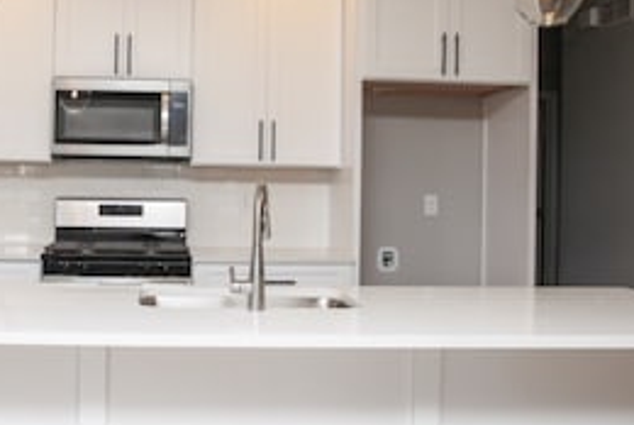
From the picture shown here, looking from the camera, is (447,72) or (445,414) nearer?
(445,414)

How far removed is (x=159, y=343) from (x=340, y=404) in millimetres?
622

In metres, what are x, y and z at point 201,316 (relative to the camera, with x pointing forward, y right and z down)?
(2.06, -0.30, 0.26)

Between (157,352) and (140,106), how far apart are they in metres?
2.03

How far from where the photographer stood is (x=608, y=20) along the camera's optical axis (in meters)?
5.04

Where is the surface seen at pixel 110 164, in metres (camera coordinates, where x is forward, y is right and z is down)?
(4.24, -1.10, -0.25)

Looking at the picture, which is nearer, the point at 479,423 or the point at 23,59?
the point at 479,423

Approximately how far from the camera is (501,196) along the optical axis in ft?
14.8

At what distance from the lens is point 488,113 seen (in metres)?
4.63

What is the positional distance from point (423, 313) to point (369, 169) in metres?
2.40

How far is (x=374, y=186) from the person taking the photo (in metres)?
4.58

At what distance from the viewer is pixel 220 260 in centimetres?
389

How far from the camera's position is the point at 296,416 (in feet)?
7.25

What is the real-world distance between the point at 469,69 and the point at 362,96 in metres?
0.52

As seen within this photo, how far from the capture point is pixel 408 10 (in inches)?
158

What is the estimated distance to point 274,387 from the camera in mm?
2194

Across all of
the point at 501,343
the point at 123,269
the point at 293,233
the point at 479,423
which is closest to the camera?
the point at 501,343

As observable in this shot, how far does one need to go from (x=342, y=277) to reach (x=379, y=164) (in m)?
0.90

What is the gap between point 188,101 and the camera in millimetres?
3941

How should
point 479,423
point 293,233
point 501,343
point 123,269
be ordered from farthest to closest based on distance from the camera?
point 293,233 > point 123,269 > point 479,423 > point 501,343

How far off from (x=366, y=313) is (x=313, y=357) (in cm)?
18

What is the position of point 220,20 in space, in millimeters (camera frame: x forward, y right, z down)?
(4021, -483, -953)

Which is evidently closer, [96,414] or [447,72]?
[96,414]
